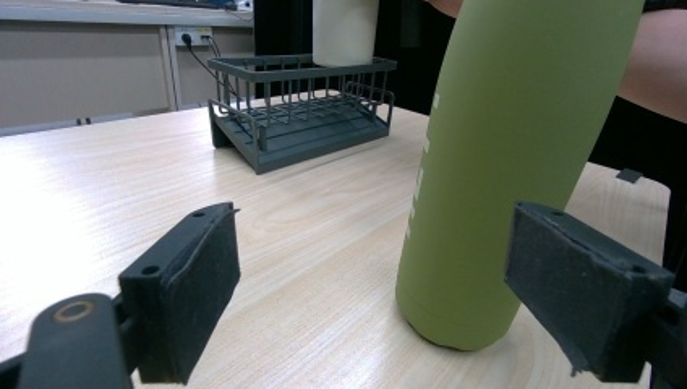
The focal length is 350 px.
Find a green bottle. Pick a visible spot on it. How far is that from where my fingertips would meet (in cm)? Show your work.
Where the fingertips would meet: pixel (373, 218), depth ≈ 11.4 cm
Green bottle: pixel (537, 52), depth ≈ 12.0 cm
Forward = object depth - fingertip depth = 12.0 - 11.4 = 0.6 cm
Right of the fingertips ≈ 5.7 cm
Down from the fingertips ≈ -5.6 cm
Distance = sqrt(forward^2 + right^2 + down^2) = sqrt(0.6^2 + 5.7^2 + (-5.6)^2) = 8.0 cm
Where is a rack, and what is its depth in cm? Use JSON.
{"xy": [311, 117], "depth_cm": 46.4}
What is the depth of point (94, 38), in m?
1.34
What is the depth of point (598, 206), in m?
0.37
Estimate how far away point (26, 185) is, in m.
0.31
